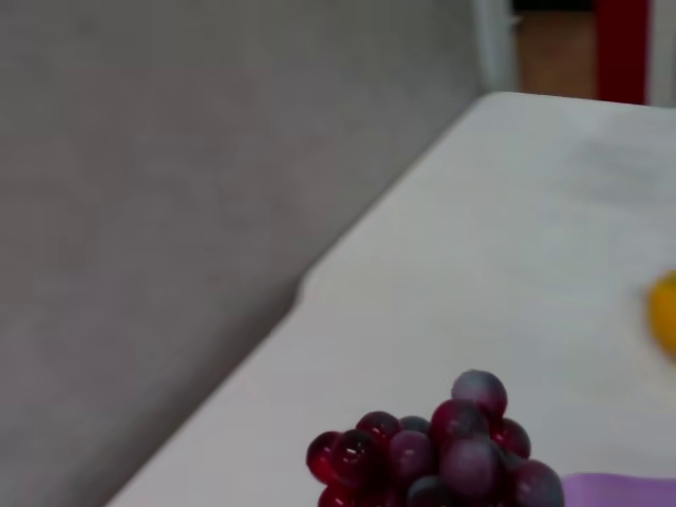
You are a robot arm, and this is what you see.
So how far away from us is point (284, 382) in this picture?
0.58 m
So how far away from us is point (507, 124) in this picture?
0.79 m
So how far away from us is point (133, 190) in this picture?
0.52 m
So how far away from us is point (599, 259) in this picture?
0.58 m
